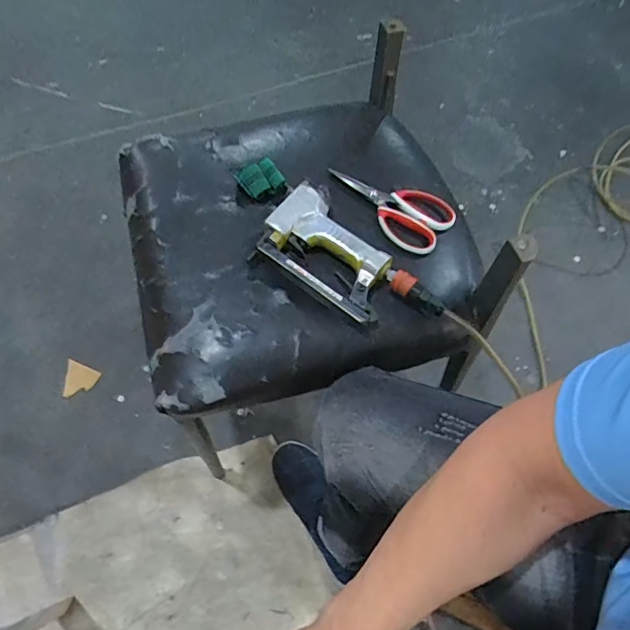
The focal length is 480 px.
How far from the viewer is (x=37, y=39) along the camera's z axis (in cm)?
157.1

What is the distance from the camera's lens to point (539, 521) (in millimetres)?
359

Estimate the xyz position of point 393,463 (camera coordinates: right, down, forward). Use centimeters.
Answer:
(7.7, 14.5, 47.3)

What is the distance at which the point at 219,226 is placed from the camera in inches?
26.15

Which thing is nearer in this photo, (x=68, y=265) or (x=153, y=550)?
(x=153, y=550)

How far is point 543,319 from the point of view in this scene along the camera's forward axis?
3.597 feet

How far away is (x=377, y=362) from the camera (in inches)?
24.56

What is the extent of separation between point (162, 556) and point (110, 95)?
122.8 centimetres

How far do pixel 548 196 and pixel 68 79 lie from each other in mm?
1382

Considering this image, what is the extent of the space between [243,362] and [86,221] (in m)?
0.86

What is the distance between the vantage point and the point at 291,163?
0.76 metres

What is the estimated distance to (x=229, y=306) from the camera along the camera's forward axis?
616 mm

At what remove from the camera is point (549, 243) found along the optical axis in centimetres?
124.3

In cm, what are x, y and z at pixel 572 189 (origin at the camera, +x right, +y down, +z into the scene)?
(61.0, -29.7, 114.8)

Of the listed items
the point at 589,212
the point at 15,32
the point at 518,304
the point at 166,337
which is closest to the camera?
the point at 166,337

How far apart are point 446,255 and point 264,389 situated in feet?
1.00

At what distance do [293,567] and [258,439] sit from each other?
242 mm

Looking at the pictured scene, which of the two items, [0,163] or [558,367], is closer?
[558,367]

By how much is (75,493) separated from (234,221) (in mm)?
656

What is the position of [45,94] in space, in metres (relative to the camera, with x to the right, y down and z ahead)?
(-0.799, -0.656, 1.438)

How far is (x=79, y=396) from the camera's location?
103.3 cm

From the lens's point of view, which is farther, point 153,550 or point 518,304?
point 518,304

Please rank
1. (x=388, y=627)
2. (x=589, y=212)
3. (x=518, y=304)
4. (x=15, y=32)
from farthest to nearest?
1. (x=15, y=32)
2. (x=589, y=212)
3. (x=518, y=304)
4. (x=388, y=627)
